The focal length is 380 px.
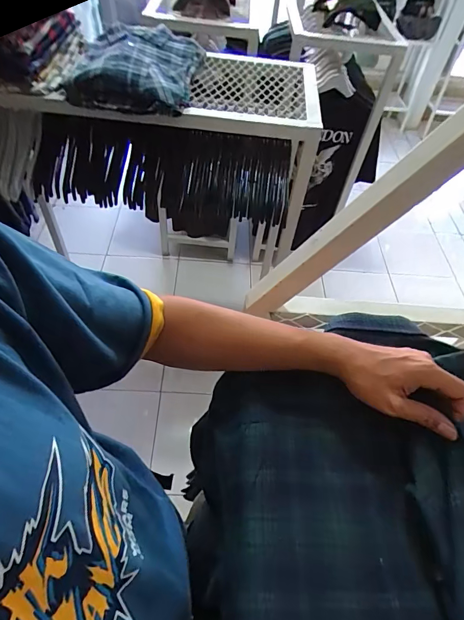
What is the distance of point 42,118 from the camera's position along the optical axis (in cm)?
103.4

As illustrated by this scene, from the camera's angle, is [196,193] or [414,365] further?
[196,193]

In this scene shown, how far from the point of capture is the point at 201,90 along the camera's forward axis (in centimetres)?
94.6

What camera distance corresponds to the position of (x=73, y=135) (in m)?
1.05

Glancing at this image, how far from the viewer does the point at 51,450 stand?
249mm

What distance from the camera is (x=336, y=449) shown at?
16.24 inches

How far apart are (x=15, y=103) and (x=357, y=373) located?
94.7 cm

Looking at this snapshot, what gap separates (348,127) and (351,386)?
1.44m

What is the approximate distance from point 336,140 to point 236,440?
1503 mm

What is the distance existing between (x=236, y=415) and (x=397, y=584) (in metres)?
0.21

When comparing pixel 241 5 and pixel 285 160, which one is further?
pixel 241 5

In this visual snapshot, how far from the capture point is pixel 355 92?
4.451 ft

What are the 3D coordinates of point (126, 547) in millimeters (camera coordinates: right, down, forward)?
(-83, 186, 297)

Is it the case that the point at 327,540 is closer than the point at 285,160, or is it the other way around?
the point at 327,540

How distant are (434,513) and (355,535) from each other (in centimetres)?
7.7

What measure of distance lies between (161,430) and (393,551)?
127.2cm

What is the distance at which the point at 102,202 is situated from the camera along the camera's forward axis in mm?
1019

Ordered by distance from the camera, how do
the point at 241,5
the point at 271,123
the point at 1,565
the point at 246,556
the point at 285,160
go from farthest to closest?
the point at 241,5 → the point at 285,160 → the point at 271,123 → the point at 246,556 → the point at 1,565

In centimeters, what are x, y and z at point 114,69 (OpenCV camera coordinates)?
(-25.7, -52.7, 82.9)

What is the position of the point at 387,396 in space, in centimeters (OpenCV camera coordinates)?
(16.0, 8.9, 39.0)

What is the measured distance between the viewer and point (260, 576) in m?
0.34

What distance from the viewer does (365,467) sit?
403mm

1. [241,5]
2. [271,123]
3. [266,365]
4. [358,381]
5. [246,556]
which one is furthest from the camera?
[241,5]
